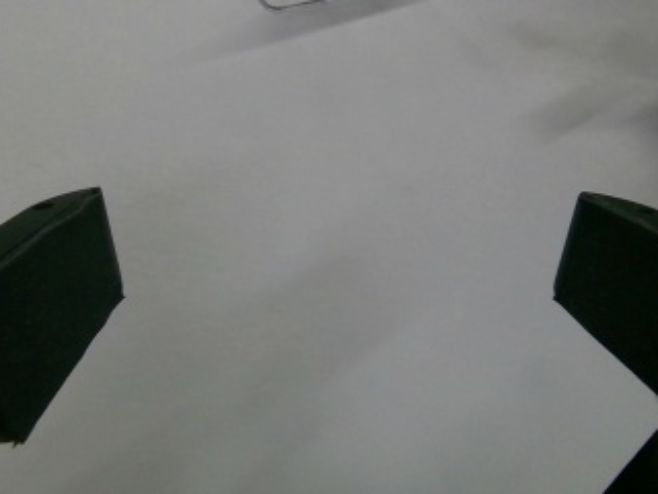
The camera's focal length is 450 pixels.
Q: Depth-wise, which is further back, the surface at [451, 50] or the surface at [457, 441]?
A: surface at [451, 50]
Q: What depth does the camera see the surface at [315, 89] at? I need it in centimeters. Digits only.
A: 25.2
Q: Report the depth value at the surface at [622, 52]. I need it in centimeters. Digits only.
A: 34.7
